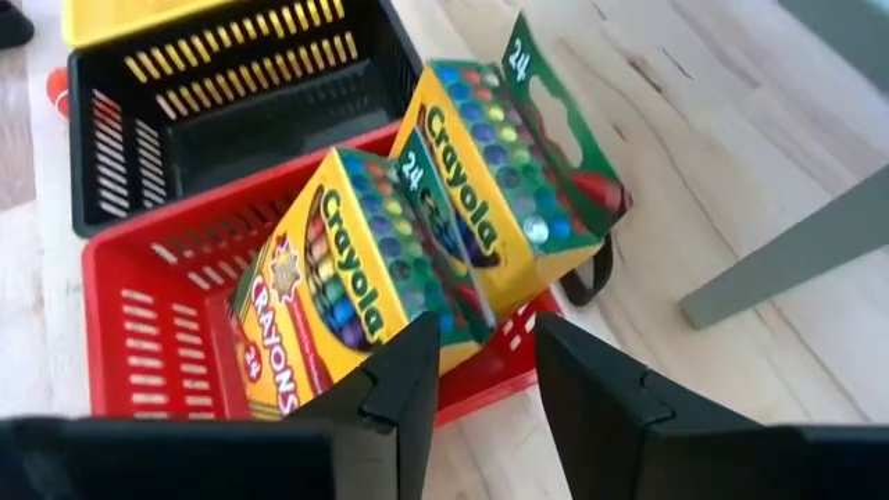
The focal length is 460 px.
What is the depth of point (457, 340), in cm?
12.4
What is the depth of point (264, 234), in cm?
19.9
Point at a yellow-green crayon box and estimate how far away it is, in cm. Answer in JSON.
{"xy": [538, 203], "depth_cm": 12.3}
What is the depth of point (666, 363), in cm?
19.6
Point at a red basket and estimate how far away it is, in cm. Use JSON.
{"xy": [164, 261], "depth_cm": 18.8}
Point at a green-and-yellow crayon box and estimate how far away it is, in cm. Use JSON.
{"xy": [341, 282], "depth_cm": 13.6}
